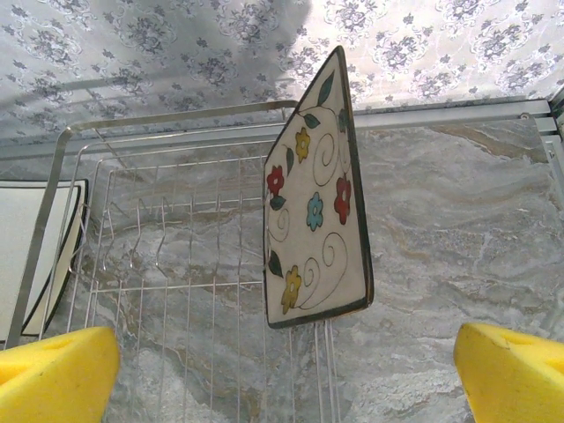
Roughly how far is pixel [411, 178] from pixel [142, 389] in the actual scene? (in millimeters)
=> 430
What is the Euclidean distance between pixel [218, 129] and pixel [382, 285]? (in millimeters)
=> 328
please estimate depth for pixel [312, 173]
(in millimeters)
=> 327
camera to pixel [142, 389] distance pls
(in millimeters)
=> 406
